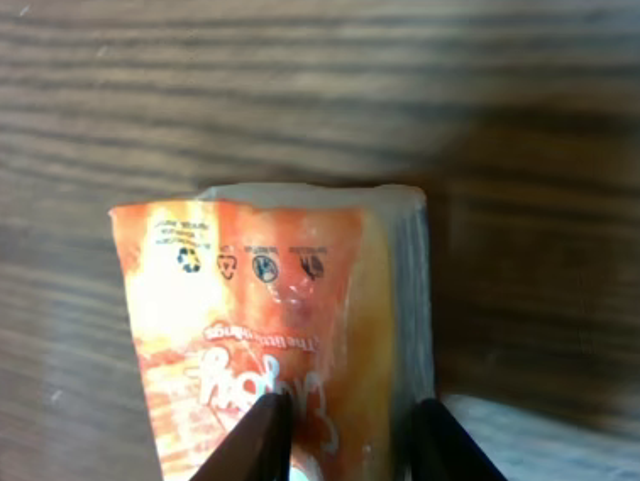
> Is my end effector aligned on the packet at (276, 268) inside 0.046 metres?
yes
